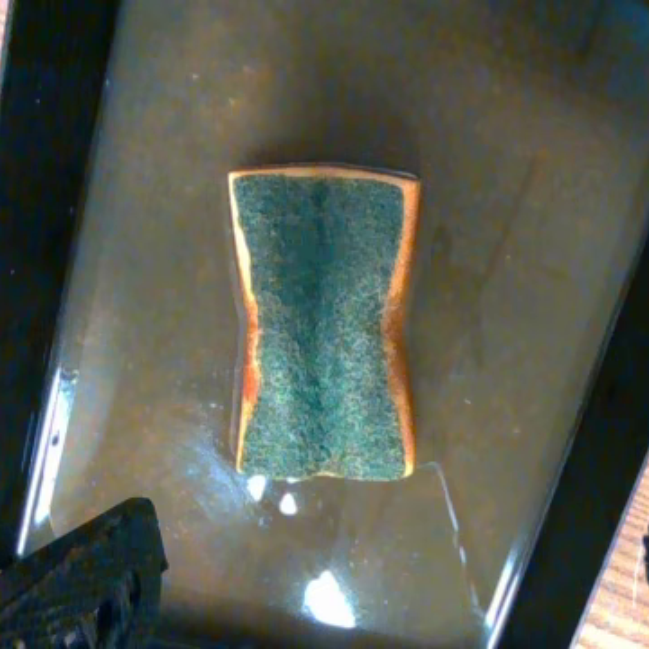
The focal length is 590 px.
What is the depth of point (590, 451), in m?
0.193
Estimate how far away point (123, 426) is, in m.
0.194
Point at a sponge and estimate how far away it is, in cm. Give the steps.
Pixel: (323, 217)
Opposite edges: (323, 166), (323, 475)
Size in the image = 475 − 166 = 309 px
Actual size ≈ 9.1 cm
Depth = focal length × actual size ÷ size in the image = 590 × 9.1 ÷ 309 = 17.4 cm
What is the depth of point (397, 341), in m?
0.181
